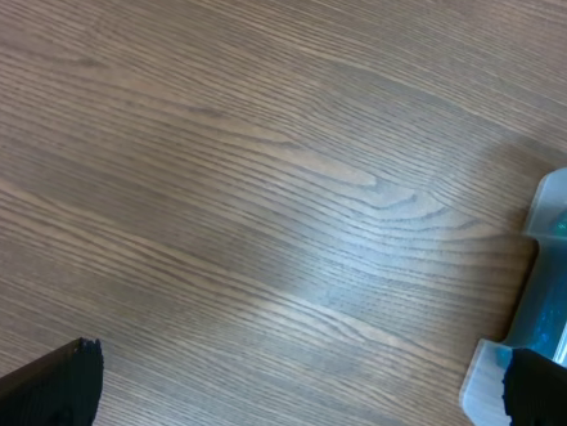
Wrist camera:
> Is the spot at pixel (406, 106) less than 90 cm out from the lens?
Yes.
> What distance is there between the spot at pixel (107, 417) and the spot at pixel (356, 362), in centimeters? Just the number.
21.3
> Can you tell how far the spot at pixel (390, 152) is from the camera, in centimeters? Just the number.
37.0
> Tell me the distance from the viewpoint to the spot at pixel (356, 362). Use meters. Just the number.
0.360
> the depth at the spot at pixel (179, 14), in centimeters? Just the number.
36.6
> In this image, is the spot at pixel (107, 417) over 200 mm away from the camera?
Yes.
